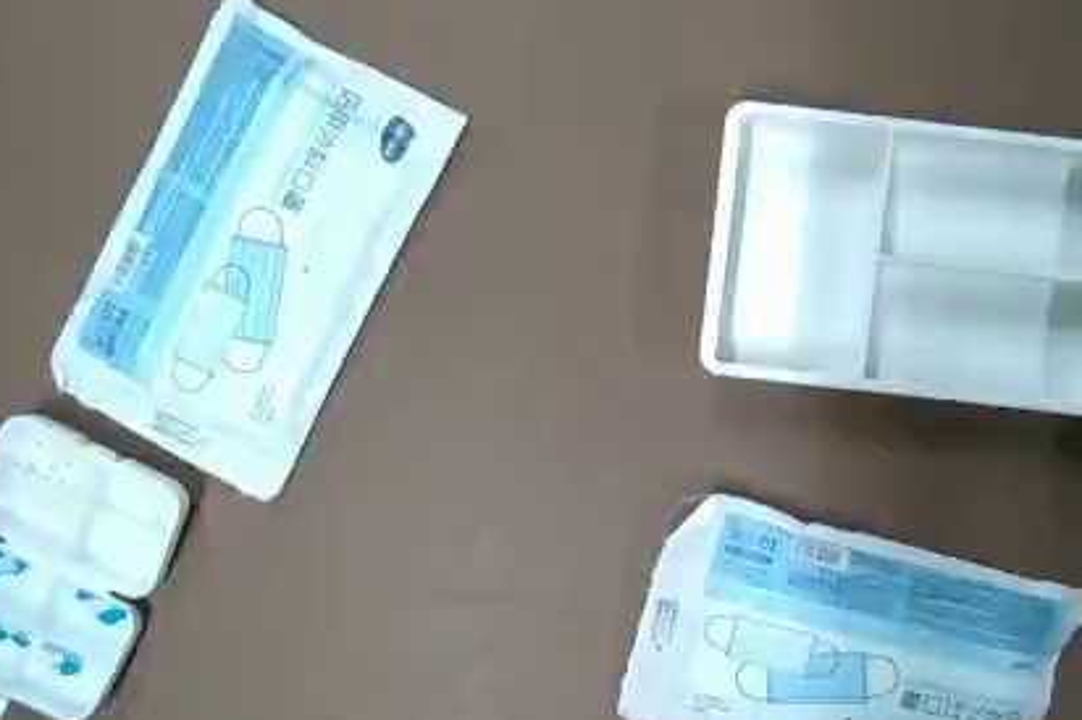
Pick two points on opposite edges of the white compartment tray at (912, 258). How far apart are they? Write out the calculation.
Real span ~ 14.4 cm
Opposite edges: (918, 395), (949, 126)
Span in the image = sqrt((949 - 918)**2 + (395 - 126)**2) = 271 px
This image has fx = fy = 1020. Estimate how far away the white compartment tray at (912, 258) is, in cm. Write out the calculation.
Depth = focal length * real span / span in the image = 1020 * 14.4 / 271 = 54.2 cm
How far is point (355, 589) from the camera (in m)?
0.593
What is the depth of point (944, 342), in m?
0.574
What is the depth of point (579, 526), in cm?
58.9
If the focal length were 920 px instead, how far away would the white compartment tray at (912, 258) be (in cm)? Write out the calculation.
Depth = focal length * real span / span in the image = 920 * 14.4 / 271 = 48.9 cm
